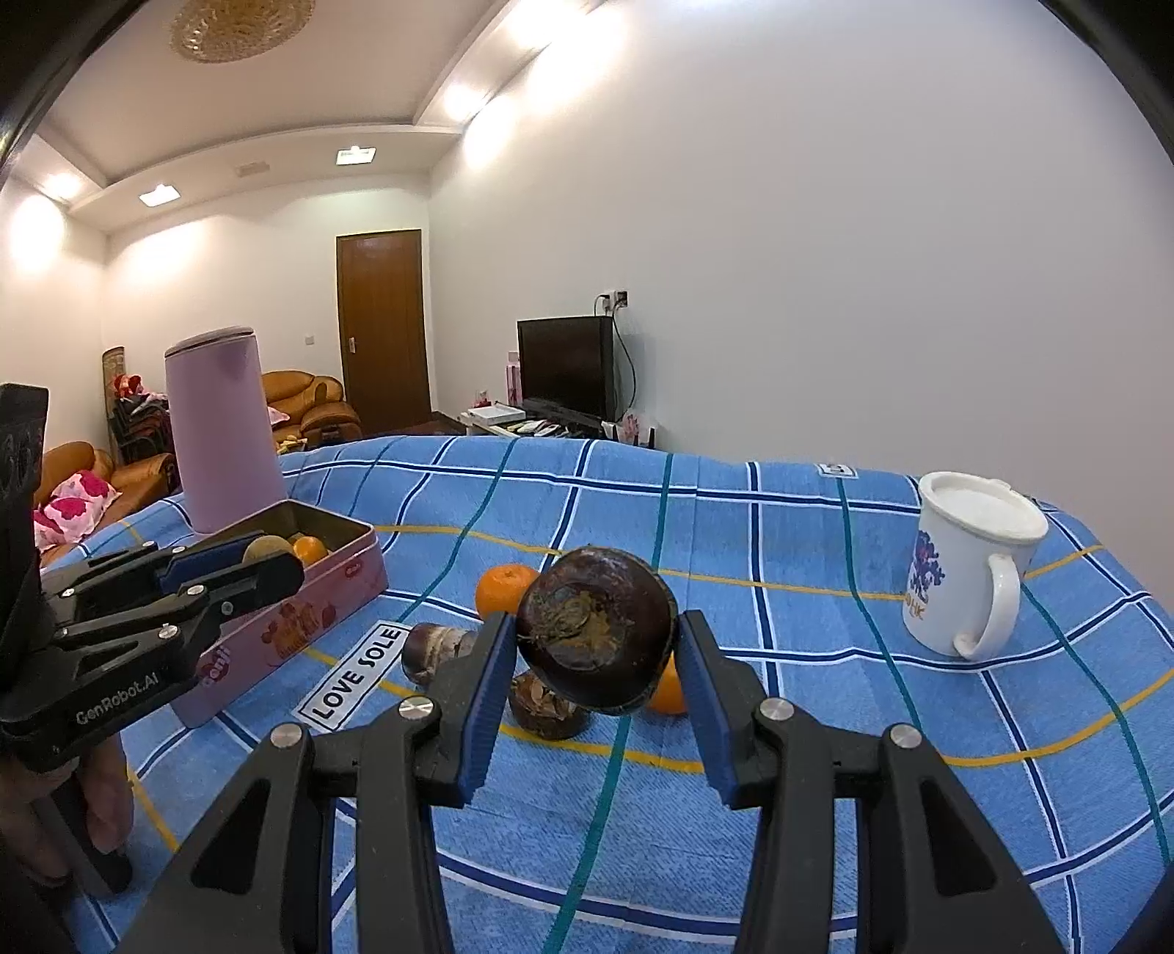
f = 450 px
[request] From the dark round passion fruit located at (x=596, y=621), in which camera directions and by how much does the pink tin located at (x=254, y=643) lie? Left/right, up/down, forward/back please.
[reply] 20.3 cm to the left, 5.4 cm down, 9.5 cm forward
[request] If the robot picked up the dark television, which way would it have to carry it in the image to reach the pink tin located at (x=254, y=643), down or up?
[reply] down
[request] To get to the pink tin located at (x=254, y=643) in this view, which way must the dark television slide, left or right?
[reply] left
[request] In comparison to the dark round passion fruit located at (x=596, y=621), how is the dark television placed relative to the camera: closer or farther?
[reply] farther
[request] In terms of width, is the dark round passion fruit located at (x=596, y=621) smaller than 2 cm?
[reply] no
